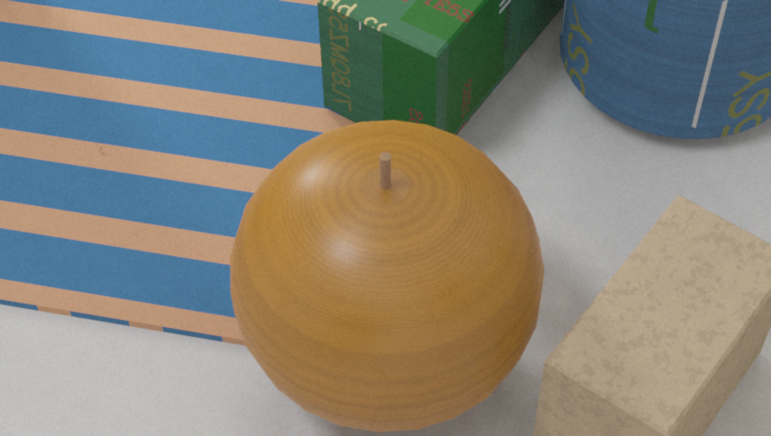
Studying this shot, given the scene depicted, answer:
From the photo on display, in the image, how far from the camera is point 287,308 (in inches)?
12.43

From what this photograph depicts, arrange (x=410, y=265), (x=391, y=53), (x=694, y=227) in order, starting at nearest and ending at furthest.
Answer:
(x=410, y=265)
(x=694, y=227)
(x=391, y=53)

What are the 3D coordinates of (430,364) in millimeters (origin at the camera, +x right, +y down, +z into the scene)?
(10, 33, 314)

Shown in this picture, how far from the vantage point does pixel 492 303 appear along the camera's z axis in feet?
1.039

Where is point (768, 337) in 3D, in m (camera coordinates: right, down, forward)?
(0.103, 0.032, 0.379)

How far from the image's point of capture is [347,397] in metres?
0.320

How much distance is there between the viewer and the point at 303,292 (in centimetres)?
31.3

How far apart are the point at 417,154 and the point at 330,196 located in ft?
0.076

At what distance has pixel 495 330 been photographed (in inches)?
12.55

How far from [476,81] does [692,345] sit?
119mm

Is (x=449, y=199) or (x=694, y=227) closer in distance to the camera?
(x=449, y=199)

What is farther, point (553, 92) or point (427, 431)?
point (553, 92)

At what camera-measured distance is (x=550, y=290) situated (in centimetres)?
38.9

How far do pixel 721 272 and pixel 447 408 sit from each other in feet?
0.242

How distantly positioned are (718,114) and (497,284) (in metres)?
0.121

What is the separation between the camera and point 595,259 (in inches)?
15.54

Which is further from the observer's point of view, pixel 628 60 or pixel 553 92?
pixel 553 92

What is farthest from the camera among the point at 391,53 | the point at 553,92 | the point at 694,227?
the point at 553,92

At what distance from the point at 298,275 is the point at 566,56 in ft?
0.485

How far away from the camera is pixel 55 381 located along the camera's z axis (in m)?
0.372

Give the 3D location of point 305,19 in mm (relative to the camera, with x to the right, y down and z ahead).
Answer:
(-25, -63, 449)

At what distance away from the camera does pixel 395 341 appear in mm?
310

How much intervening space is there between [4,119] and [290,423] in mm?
136
